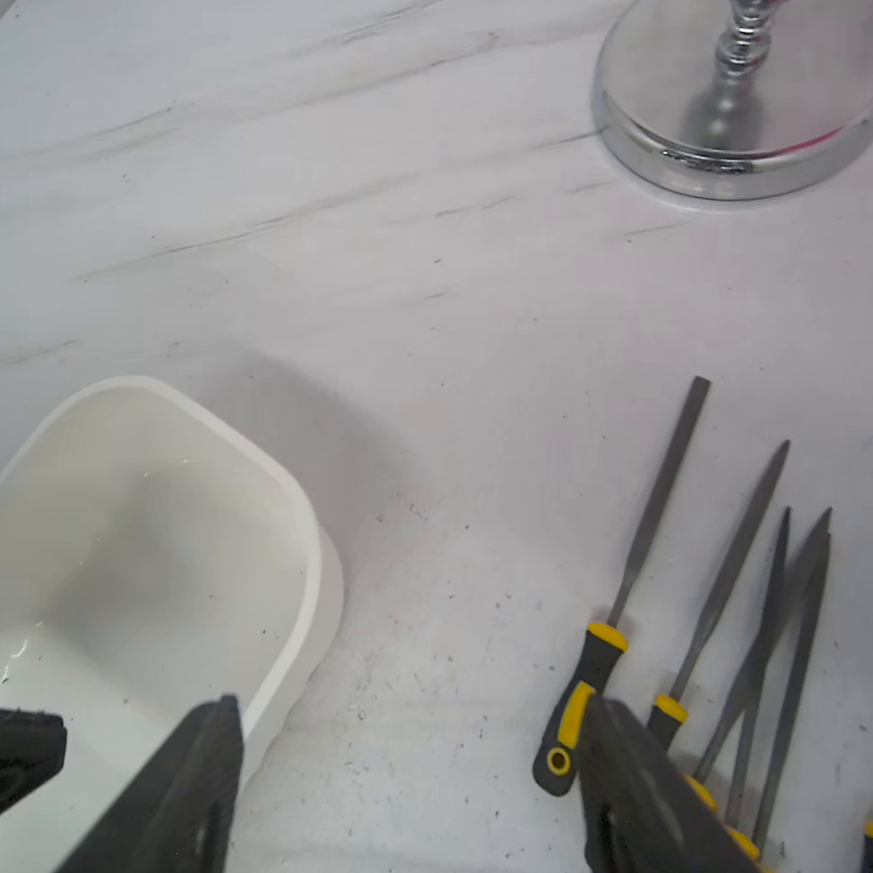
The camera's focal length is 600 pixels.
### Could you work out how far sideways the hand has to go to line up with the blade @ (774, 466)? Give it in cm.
right by 16.0

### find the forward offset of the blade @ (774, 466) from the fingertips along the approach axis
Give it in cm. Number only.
16.4

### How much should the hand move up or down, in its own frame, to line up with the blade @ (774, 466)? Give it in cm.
down by 6.0

